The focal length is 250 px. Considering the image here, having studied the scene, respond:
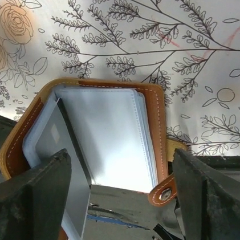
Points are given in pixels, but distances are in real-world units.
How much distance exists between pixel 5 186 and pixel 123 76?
9.2cm

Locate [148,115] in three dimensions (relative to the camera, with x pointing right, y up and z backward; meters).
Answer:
(0.018, 0.003, -0.154)

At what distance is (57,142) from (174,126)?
0.08 m

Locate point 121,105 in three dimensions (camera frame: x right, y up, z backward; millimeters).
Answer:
(1, 9, -151)

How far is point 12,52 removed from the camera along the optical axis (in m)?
0.18

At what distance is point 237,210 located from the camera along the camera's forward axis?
66 mm

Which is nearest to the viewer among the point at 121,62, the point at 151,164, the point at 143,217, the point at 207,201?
the point at 207,201

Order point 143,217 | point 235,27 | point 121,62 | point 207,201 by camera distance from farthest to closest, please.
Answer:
point 143,217, point 121,62, point 235,27, point 207,201

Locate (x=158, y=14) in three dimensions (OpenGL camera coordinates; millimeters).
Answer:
(19, 53, -123)

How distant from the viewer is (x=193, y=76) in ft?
0.44

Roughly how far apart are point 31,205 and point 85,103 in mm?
84

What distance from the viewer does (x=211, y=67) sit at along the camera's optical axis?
128mm

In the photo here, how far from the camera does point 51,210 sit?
0.359 feet

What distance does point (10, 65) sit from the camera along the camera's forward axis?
188 mm

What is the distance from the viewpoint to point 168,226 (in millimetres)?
225

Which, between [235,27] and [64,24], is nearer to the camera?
[235,27]

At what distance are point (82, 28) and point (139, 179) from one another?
115 mm

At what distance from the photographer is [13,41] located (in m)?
0.17

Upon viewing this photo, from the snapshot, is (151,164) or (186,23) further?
(151,164)

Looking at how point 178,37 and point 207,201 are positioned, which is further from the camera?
point 178,37

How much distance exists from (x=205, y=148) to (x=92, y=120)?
0.08 meters

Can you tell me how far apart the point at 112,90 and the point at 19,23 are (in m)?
0.08

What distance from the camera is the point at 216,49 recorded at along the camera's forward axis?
0.12 metres
